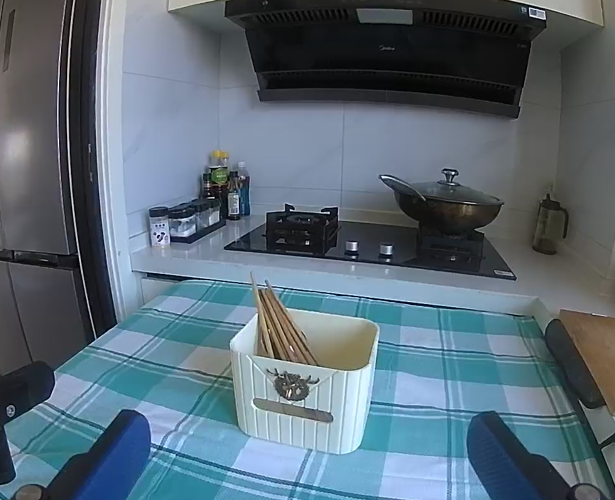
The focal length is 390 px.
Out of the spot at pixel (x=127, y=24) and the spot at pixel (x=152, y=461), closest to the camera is the spot at pixel (x=152, y=461).
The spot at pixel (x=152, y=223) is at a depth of 100 cm.
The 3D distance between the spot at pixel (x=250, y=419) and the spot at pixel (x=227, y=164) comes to 111 cm.
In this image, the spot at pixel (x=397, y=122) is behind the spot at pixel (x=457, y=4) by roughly 48 cm.
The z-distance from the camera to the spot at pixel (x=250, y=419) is 43 cm.
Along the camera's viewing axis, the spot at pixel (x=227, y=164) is 138 cm out.
